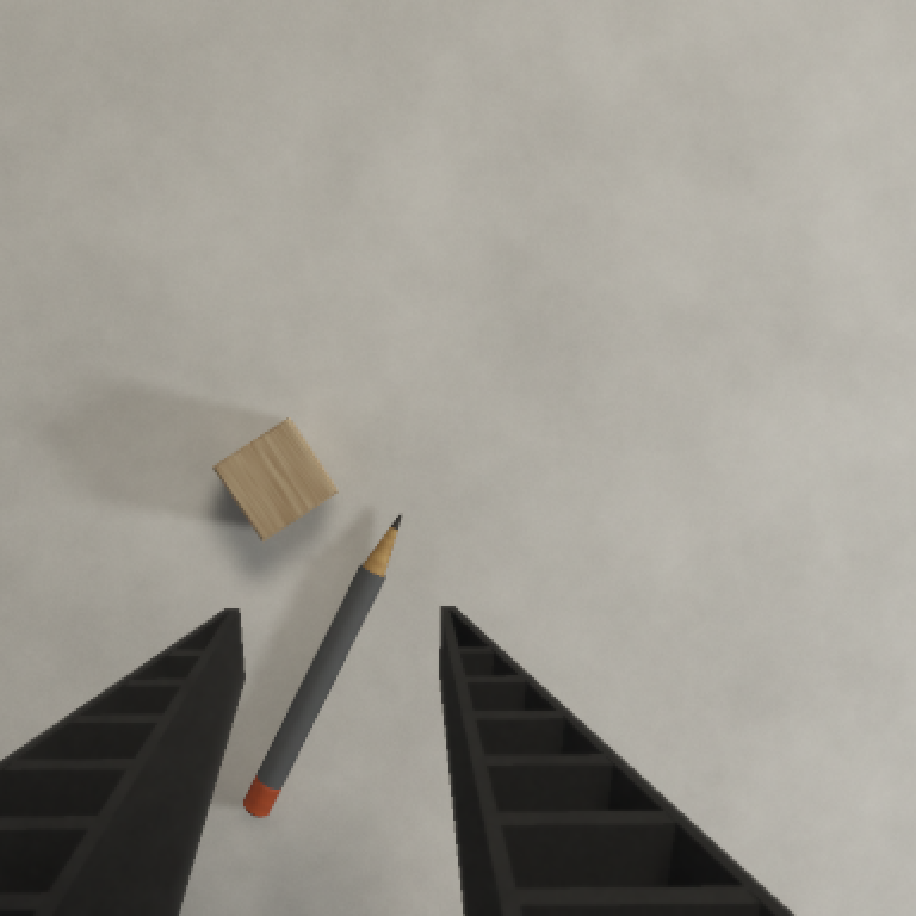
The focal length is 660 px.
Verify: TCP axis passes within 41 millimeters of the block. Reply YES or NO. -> YES
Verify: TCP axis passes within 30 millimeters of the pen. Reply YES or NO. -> NO
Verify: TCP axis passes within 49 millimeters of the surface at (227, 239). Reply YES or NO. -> NO
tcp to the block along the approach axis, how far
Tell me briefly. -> Estimated 78 millimeters.
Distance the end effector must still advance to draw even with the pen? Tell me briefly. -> The pen: 79 millimeters.
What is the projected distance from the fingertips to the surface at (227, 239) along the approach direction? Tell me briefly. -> 122 millimeters in the pointing direction.
